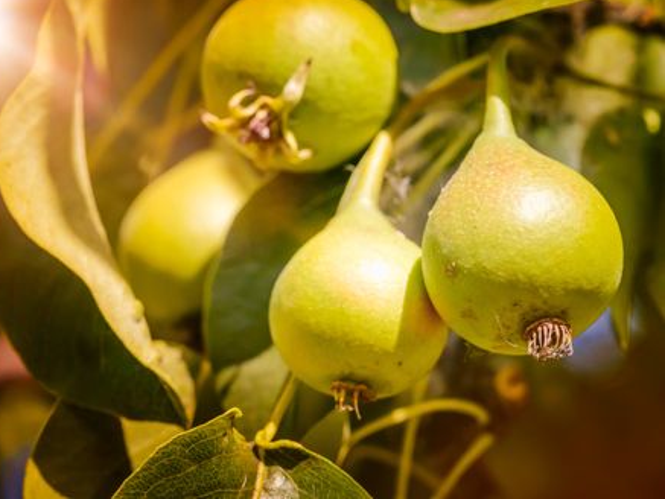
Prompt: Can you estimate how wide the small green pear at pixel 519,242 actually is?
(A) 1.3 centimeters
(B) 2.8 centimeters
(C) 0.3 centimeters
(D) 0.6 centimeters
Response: (B) 2.8 centimeters

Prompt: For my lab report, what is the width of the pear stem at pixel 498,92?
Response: 0.4 centimeters.

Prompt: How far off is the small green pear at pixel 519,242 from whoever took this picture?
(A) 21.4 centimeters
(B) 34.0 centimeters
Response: (A) 21.4 centimeters

